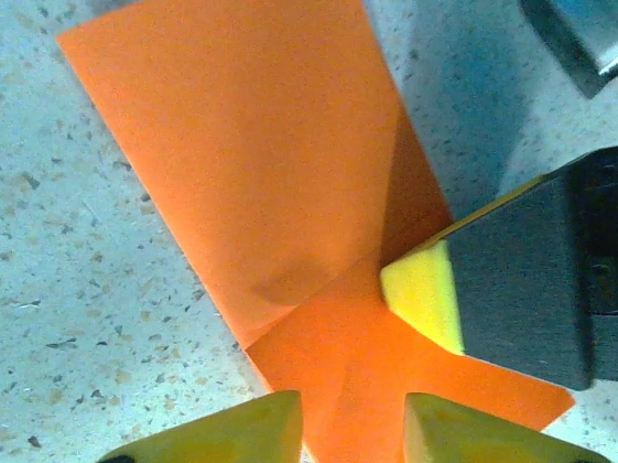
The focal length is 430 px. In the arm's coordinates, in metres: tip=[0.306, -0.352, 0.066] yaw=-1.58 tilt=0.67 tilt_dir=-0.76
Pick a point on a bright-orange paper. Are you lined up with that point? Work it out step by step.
Bright-orange paper: at (251, 108)
Where the gripper would land if lowered vertically: (275, 361)
Gap right in the image ≈ -0.009 m
Gap up in the image ≈ 0.081 m
Image right, in the arm's axes = (cos(yaw), sin(yaw)) = (cos(-1.58), sin(-1.58)) = (-0.009, -1.000)
Image up, in the arm's axes = (-sin(yaw), cos(yaw)) = (1.000, -0.009)
Move = gap right × image right + gap up × image up = -0.009 × (-0.009, -1.000) + 0.081 × (1.000, -0.009) = (0.081, 0.008) m
Goal = tip + move = (0.306, -0.352) + (0.081, 0.008) = (0.387, -0.344) m
Length of the move = √(0.081² + 0.008²) = 0.081 m
Lined up (within 0.02 m)? 0.081 ≥ 0.02, so no
